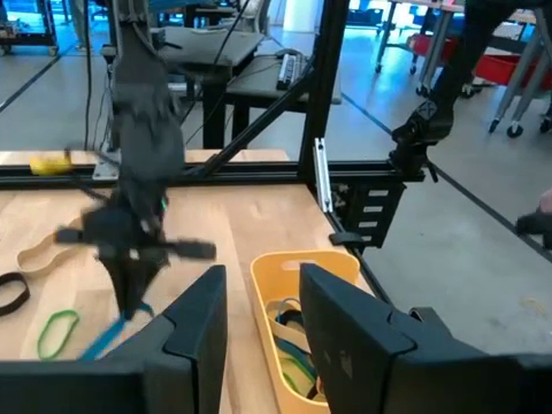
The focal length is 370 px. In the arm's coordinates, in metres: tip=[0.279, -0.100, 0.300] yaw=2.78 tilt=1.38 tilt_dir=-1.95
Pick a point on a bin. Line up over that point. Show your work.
Bin: at (271, 344)
Where the gripper would land: below the image
Offset right in the image ≈ 0.053 m
Offset up in the image ≈ 0.160 m
Image right, in the arm's axes = (cos(yaw), sin(yaw)) = (cos(2.78), sin(2.78)) = (-0.935, 0.354)
Image up, in the arm's axes = (-sin(yaw), cos(yaw)) = (-0.354, -0.935)
Move = offset right × image right + offset up × image up = 0.053 × (-0.935, 0.354) + 0.160 × (-0.354, -0.935) = (-0.106, -0.131) m
Goal = tip + move = (0.279, -0.100) + (-0.106, -0.131) = (0.173, -0.231) m
Length of the move = √((-0.106)² + (-0.131)²) = 0.169 m
Lined up to begin with (within 0.02 m)? 0.169 ≥ 0.02, so no
